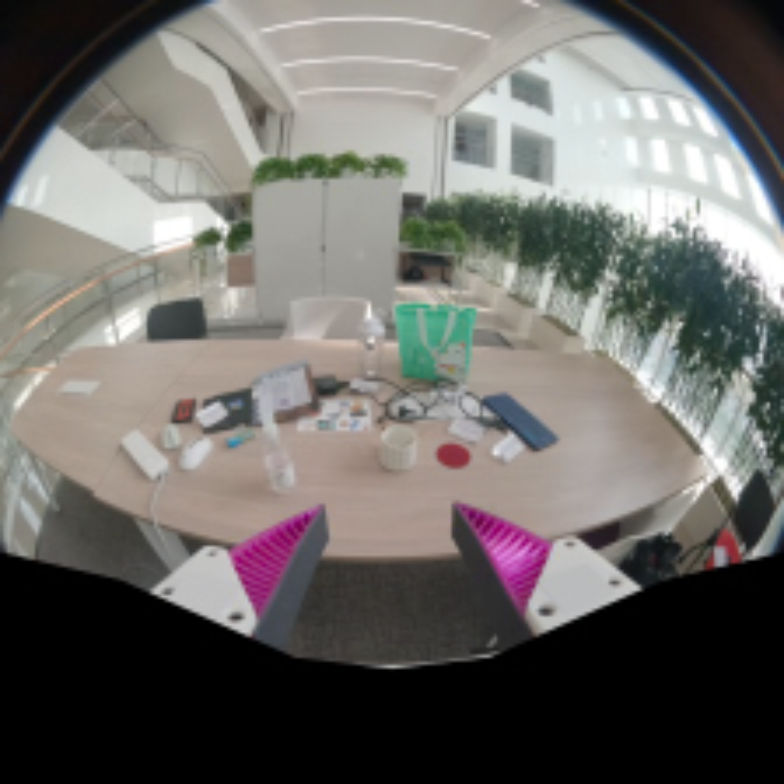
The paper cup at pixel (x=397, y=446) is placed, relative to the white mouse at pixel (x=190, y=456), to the right in this shot.
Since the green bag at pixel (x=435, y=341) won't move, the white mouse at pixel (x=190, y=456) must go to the right in the image to meet it.
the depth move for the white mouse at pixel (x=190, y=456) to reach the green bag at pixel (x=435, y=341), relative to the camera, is farther
